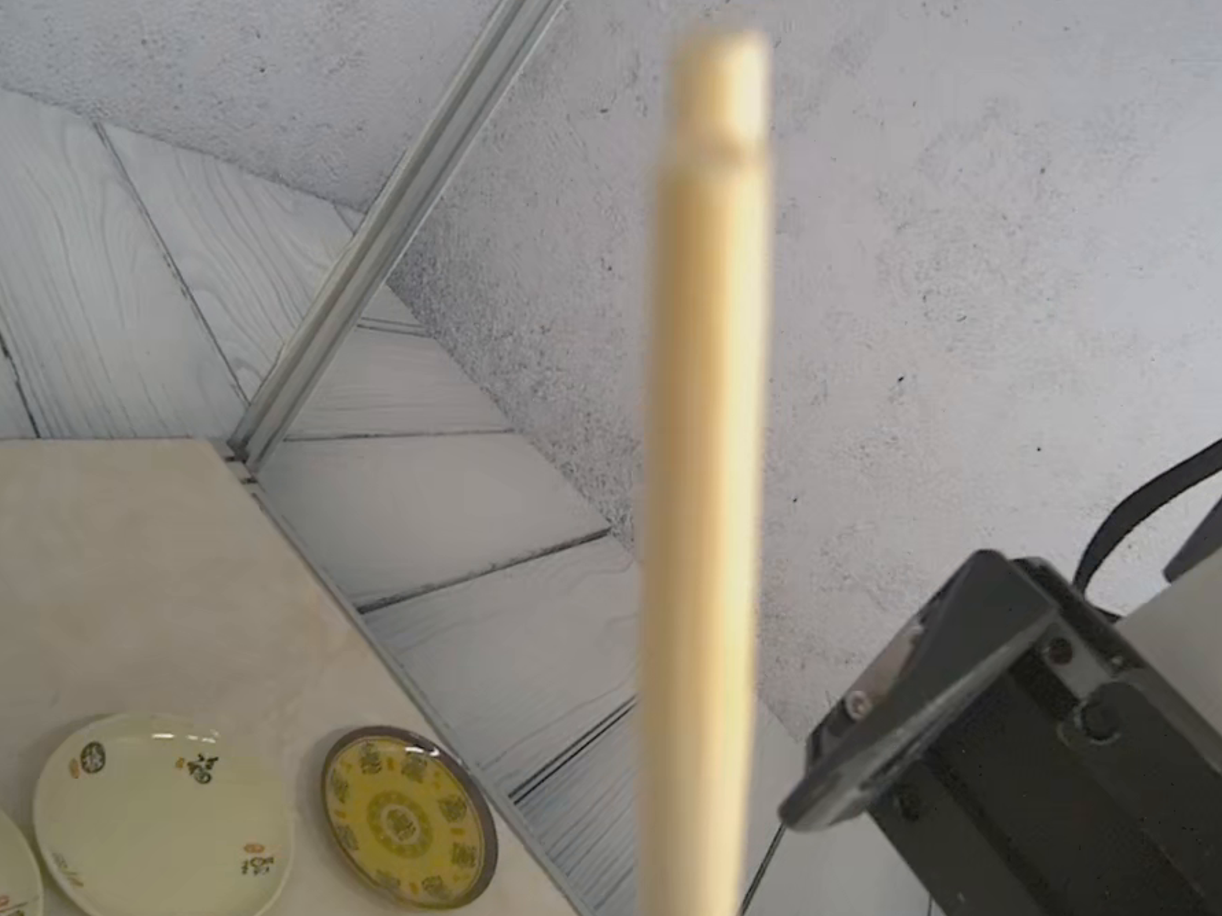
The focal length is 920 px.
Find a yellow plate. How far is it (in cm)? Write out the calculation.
Location: (405, 808)
Edge pixels: (341, 738), (473, 898)
Apparent size = sqrt((473 - 341)**2 + (898 - 738)**2) = 207 px
Actual size ~ 14.8 cm
Depth = focal length * actual size / apparent size = 920 * 14.8 / 207 = 65.8 cm
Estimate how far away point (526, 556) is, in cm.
83.0
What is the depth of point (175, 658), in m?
0.661
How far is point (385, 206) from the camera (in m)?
0.843
